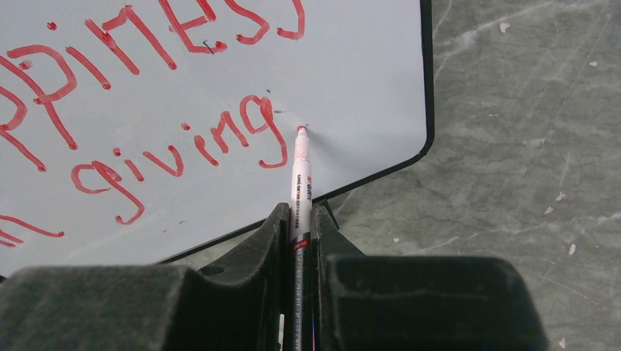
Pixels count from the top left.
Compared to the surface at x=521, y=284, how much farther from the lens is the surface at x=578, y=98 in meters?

approx. 0.219 m

